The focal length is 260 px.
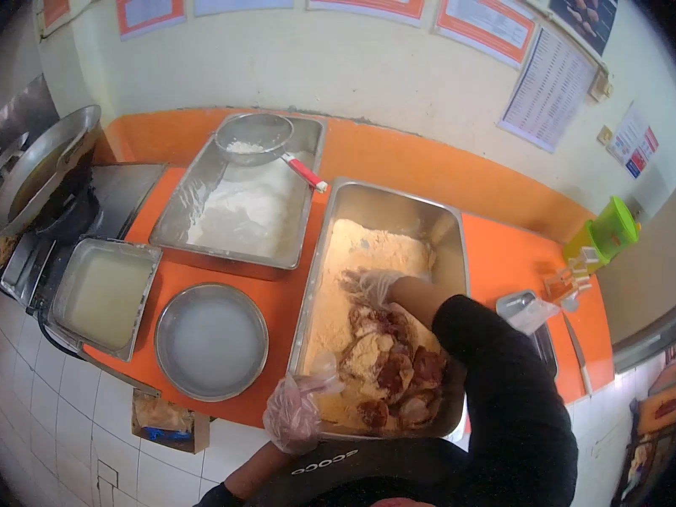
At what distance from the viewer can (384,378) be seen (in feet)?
1.394

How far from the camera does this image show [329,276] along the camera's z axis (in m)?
0.596

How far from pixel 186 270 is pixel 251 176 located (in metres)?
0.370

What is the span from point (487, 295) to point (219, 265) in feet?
2.441

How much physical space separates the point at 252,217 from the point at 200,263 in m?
0.176

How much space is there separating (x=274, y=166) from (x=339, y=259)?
1.354 ft

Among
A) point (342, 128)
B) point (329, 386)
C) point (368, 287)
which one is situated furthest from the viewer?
point (342, 128)

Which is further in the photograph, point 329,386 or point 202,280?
point 202,280

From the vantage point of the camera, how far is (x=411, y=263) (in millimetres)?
655

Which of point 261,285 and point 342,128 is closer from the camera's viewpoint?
point 261,285

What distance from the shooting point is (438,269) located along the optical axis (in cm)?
62.1

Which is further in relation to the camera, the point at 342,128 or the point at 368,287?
the point at 342,128

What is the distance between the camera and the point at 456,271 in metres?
0.546

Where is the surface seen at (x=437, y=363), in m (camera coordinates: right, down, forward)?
(0.203, 0.221, 0.465)

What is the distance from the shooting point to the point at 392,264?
25.55 inches

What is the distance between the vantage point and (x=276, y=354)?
0.524m

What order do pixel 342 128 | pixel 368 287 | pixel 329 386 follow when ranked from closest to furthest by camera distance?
pixel 329 386 < pixel 368 287 < pixel 342 128

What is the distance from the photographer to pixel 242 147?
707 millimetres

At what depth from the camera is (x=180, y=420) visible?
2.600 feet

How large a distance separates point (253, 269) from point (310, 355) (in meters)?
0.223

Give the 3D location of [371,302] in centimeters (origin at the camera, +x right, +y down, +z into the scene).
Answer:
(6.6, 9.8, 51.0)

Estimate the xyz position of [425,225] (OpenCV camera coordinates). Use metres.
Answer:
(0.237, -0.073, 0.670)

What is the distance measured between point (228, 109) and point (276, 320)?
2.287ft
